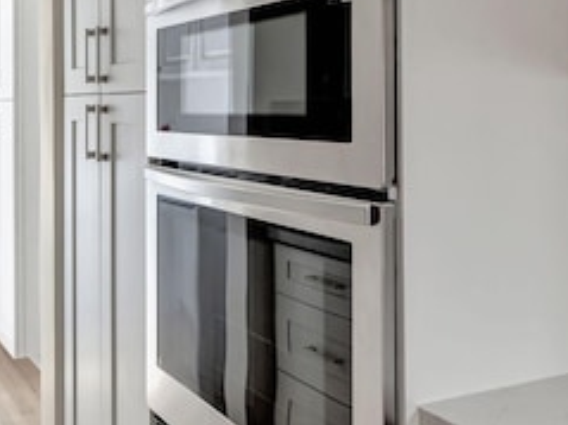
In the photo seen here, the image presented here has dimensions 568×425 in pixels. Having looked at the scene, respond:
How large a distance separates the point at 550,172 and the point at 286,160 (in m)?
0.40

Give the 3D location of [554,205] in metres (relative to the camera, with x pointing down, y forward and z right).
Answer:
(-0.02, 1.28, 0.40)

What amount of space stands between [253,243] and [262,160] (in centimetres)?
16

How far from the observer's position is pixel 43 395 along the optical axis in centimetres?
246

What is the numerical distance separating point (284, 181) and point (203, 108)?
285 millimetres

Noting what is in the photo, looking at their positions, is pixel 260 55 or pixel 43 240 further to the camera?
pixel 43 240

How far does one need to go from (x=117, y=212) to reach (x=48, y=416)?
0.88 metres

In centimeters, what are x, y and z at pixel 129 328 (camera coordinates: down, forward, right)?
(29, 191, -40)

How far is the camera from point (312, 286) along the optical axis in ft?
4.12

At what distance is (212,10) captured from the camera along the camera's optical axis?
4.57ft

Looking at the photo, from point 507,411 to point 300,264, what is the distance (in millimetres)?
341

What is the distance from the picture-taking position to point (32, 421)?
3.12 meters

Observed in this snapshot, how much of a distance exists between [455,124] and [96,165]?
1135 millimetres

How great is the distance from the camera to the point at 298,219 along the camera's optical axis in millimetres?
1240

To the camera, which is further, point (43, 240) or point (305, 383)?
point (43, 240)

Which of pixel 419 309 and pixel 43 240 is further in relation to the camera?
pixel 43 240

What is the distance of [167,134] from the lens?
1.60 m

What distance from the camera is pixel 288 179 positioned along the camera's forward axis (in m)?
1.28

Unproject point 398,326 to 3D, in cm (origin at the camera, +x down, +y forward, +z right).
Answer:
(15, 113, 14)

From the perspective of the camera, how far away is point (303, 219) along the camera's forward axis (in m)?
1.23

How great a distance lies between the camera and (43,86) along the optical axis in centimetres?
226
